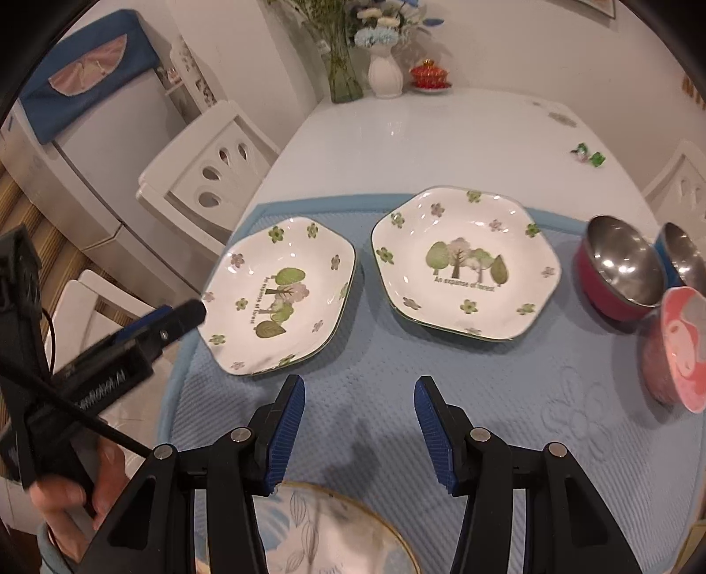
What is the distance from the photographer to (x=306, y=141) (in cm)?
50.2

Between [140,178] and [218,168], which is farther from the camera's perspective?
[218,168]

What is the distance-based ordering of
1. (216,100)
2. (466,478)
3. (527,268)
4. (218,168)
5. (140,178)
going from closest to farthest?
(466,478) → (527,268) → (140,178) → (218,168) → (216,100)

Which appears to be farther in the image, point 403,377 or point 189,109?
point 189,109

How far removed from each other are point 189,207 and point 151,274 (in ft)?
1.798

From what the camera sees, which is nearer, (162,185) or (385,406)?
(385,406)

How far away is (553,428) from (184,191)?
61.2 cm

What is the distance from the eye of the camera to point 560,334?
0.210m

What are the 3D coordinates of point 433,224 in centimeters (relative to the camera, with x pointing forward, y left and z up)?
(29.4, -9.1, 10.3)

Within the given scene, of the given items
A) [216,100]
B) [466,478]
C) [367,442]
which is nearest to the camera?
[466,478]

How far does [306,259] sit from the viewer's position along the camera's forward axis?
1.013 feet

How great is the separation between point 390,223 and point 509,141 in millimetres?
353

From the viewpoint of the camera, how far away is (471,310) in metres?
0.241

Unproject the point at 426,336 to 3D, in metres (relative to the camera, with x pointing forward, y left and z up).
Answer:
(0.243, -0.065, -0.021)

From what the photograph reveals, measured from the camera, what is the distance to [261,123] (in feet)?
1.948

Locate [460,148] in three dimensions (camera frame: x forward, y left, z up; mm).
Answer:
(381, -182, 285)

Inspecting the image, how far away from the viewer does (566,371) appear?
193 millimetres

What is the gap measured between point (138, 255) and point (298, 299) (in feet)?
2.550

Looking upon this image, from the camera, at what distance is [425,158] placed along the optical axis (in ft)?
1.246

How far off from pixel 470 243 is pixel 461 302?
0.247 feet

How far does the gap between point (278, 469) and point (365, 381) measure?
167 millimetres

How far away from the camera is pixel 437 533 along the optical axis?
0.162 m

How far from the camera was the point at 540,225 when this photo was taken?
0.265 m
